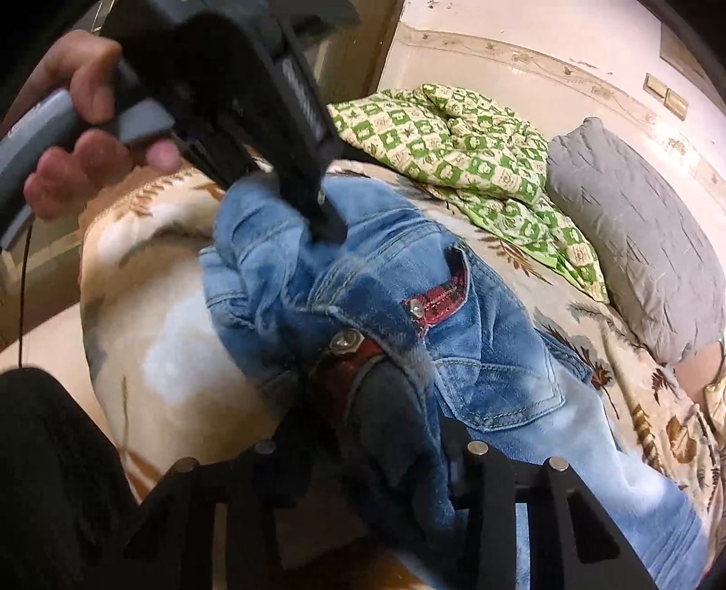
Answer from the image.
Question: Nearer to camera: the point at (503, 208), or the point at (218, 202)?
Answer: The point at (218, 202)

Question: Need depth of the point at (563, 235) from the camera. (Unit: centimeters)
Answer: About 41.3 cm

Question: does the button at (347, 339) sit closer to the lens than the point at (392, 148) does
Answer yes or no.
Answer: Yes

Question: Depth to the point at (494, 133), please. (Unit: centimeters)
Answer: About 45.2 cm

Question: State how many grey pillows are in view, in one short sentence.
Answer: There is one grey pillow.

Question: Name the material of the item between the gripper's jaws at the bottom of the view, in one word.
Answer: Denim

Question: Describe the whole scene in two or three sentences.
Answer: A blue denim garment with red plaid trim lies on a bed covered with a beige leaf-patterned sheet, with black gripper jaws at the bottom of the view. A hand at the upper left holds a second dark, handheld device over the denim. A green and white patterned blanket and a grey pillow sit further back against a pale wall.

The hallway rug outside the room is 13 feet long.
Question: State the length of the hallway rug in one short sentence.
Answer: The hallway rug is 13 feet long.

